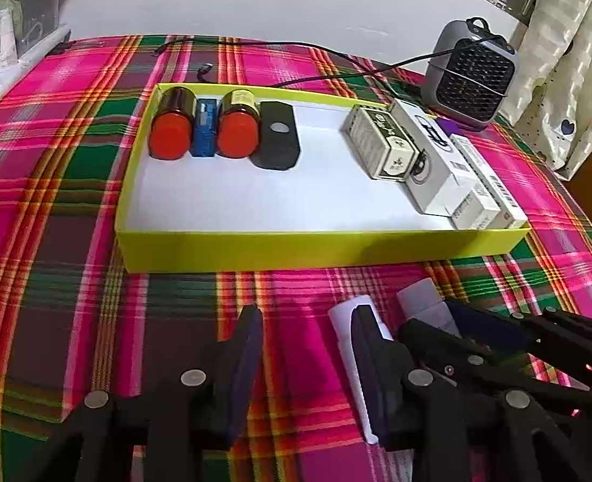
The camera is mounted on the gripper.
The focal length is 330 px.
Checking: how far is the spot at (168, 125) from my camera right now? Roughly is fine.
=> 20 centimetres.
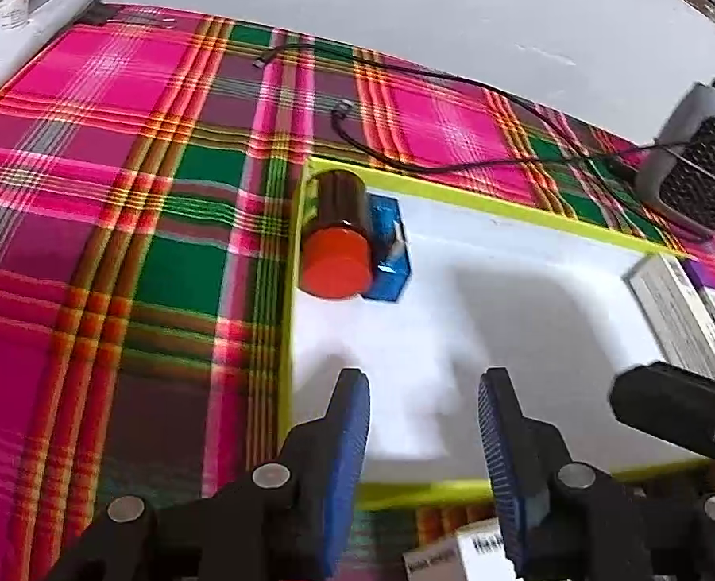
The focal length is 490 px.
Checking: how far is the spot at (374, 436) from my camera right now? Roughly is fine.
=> 18 centimetres.
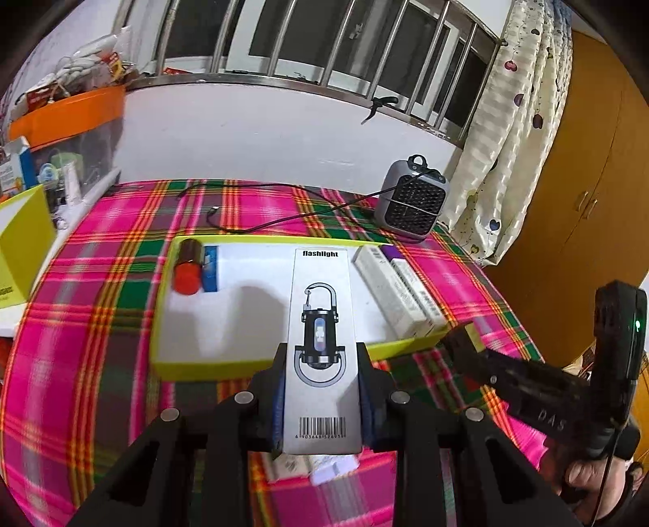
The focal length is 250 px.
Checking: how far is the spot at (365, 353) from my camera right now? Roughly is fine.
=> 11 centimetres.
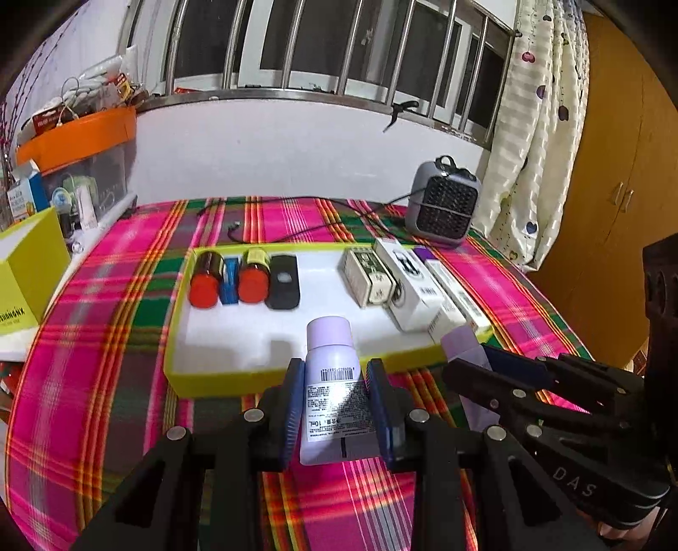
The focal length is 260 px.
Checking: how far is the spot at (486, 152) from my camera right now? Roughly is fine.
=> 69 centimetres.
